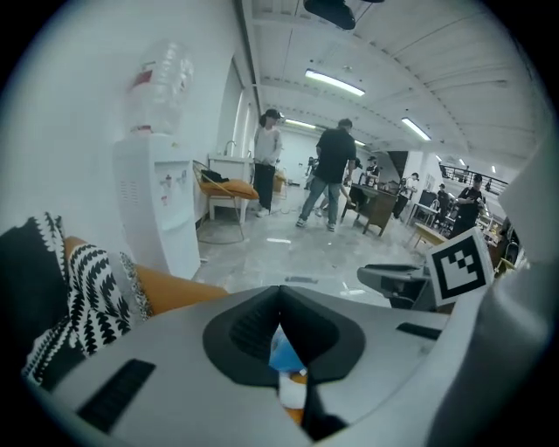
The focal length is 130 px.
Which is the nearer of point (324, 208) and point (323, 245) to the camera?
point (323, 245)

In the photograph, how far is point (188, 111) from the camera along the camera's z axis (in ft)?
2.590

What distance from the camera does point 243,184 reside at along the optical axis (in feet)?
4.098

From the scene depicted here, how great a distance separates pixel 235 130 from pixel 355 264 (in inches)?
139.12

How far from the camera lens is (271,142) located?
178.5 centimetres

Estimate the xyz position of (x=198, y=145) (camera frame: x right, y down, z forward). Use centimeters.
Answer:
(-81.0, -76.8, 112.5)

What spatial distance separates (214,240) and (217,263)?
0.360 meters

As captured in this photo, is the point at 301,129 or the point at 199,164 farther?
the point at 301,129

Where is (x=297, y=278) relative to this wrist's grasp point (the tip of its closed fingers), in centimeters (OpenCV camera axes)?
(9.3, 25.1, 55.5)

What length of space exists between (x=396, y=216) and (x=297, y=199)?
3.925m

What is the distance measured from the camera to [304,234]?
1832 mm

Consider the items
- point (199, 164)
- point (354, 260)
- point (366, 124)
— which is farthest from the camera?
point (366, 124)

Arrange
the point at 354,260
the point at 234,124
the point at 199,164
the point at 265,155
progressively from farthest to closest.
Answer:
the point at 234,124, the point at 265,155, the point at 354,260, the point at 199,164

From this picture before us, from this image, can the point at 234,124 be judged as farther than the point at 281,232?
Yes

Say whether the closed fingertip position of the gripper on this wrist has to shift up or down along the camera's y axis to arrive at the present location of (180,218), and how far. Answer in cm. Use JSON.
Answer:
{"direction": "up", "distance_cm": 6.4}

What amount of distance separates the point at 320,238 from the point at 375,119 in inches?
184.31

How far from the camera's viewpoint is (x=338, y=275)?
3.724ft

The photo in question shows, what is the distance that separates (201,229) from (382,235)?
10.604 feet

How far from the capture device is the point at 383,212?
2.085 metres

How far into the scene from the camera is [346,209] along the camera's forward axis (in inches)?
115.05

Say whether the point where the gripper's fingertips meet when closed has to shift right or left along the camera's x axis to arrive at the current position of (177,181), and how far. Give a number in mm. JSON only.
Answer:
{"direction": "left", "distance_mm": 509}

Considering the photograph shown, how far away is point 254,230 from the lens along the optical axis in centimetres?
166.9

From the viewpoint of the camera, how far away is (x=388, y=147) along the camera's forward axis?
16.219 feet

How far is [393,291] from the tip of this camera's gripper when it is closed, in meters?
0.153

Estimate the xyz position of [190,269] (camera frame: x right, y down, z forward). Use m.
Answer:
(-0.597, 0.334, 0.781)

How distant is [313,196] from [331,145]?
77.1cm

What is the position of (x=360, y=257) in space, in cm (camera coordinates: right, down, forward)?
(102.2, 46.8, 147.1)
